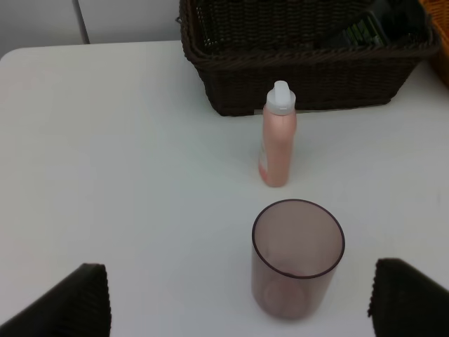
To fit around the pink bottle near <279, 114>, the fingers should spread 1.2 inches.
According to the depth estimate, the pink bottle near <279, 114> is 16.1 inches from the camera.
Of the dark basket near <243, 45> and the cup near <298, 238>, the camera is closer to the cup.
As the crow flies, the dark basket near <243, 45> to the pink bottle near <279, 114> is 10.0 inches.
